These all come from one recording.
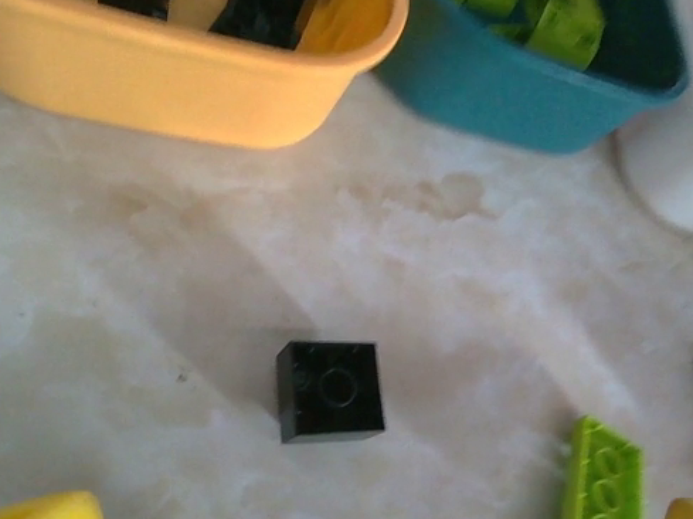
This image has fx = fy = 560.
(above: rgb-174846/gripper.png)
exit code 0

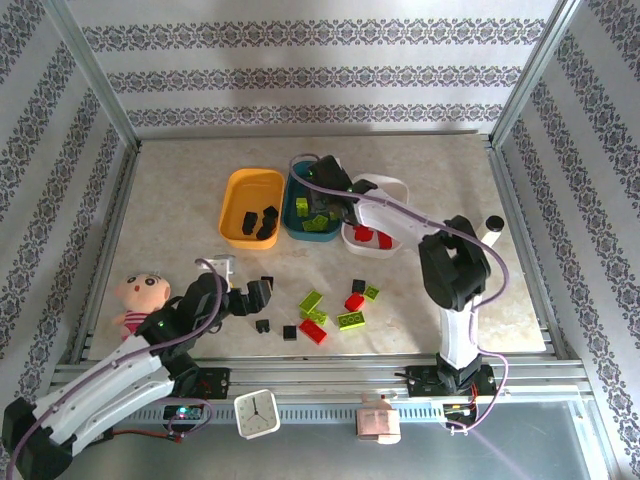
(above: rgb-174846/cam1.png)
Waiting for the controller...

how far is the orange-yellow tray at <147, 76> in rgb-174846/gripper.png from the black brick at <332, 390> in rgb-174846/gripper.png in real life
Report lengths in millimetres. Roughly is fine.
116 millimeters.
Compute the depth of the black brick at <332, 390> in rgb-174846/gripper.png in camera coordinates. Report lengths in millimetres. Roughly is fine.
187 millimeters.
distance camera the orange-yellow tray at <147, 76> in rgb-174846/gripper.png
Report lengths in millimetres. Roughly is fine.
174 millimeters.
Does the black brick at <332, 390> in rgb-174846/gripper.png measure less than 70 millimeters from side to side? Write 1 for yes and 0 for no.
1
